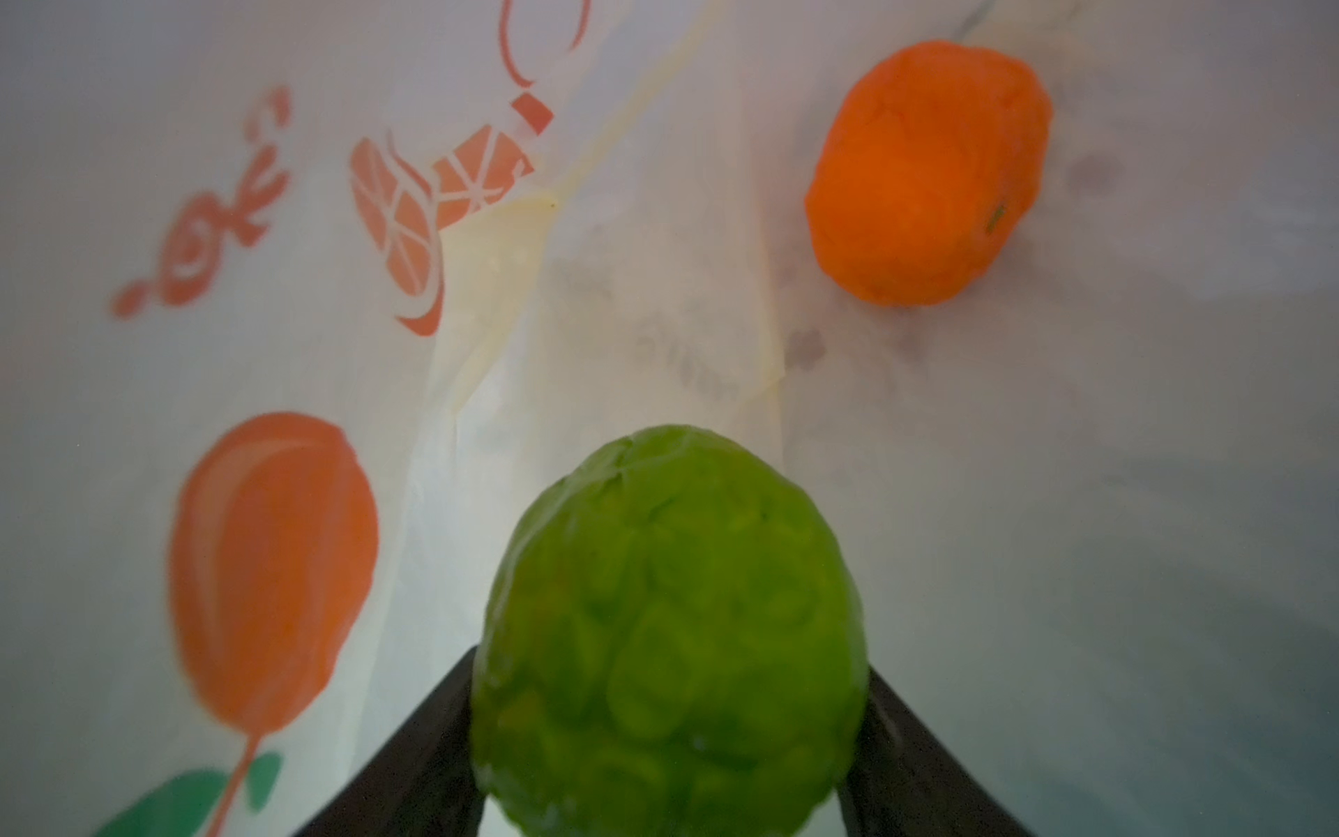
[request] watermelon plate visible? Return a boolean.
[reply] false
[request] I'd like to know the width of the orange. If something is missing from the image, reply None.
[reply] about 0.061 m
